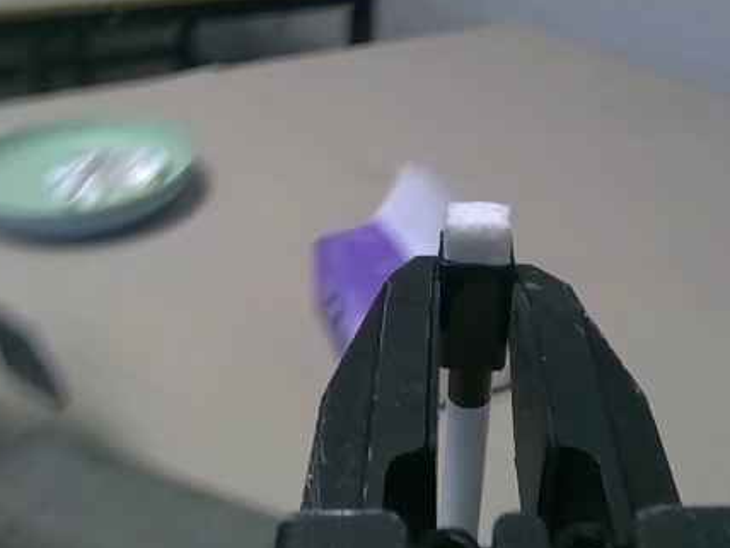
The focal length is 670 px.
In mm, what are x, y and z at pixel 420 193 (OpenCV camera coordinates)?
(35, -52, 426)

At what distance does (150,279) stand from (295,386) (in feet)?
0.511

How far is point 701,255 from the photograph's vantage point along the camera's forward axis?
578mm

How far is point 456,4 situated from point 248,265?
1.449 metres

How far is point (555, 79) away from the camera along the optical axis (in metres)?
0.969

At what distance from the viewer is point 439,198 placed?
1.343 ft

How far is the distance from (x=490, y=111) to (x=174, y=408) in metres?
0.587

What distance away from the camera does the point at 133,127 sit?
0.665m

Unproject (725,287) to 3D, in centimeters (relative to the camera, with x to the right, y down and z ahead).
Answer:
(29.7, 1.1, 53.9)

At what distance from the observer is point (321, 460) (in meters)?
0.084

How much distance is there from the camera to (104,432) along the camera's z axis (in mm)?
386

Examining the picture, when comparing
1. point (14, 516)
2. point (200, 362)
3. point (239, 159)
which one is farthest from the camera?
point (239, 159)

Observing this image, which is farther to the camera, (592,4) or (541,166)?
(592,4)

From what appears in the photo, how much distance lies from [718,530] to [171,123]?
2.463 ft

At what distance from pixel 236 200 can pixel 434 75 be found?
1.489 feet

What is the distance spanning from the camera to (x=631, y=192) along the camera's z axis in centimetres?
67.4

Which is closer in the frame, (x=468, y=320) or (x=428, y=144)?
(x=468, y=320)

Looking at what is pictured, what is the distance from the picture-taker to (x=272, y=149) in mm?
707

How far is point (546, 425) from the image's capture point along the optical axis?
87mm

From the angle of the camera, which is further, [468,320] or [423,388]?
[468,320]

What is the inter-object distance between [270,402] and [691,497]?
0.245 metres

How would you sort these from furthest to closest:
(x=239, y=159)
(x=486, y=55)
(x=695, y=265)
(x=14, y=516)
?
1. (x=486, y=55)
2. (x=239, y=159)
3. (x=695, y=265)
4. (x=14, y=516)

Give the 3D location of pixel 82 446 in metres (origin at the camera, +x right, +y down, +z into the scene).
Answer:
(-0.140, 0.085, 0.347)
